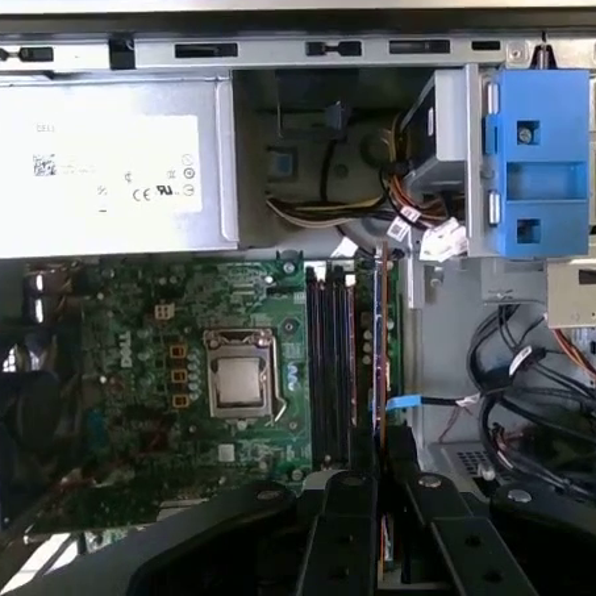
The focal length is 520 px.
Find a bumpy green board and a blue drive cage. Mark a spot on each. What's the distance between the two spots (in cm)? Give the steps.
Bumpy green board: at (158, 447), depth ≈ 38.9 cm
Blue drive cage: at (538, 128), depth ≈ 22.8 cm
Difference in the image plane ≈ 29.5 cm
Depth difference = 38.9 − 22.8 = 16.1 cm
Distance = √(difference in the image plane² + depth difference²) = √(29.5² + 16.1²) = 33.6 cm
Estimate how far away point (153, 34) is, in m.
0.22
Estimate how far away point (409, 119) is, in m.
0.31
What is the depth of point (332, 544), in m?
0.09
